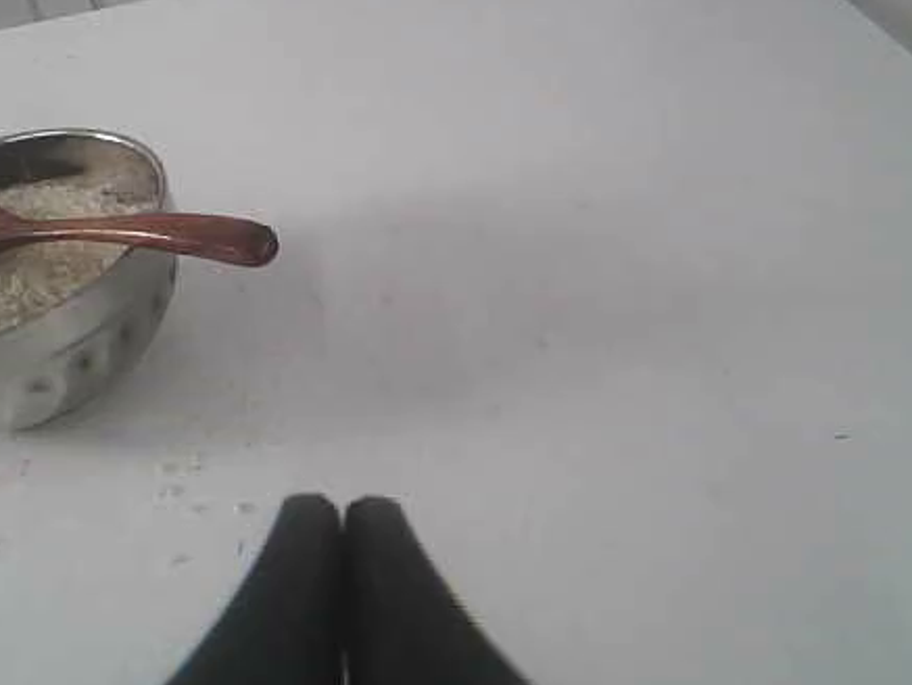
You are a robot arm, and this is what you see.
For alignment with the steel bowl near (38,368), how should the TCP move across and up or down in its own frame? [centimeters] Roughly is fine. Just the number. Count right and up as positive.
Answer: [-10, -7]
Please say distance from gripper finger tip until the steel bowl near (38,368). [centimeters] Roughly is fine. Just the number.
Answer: 25
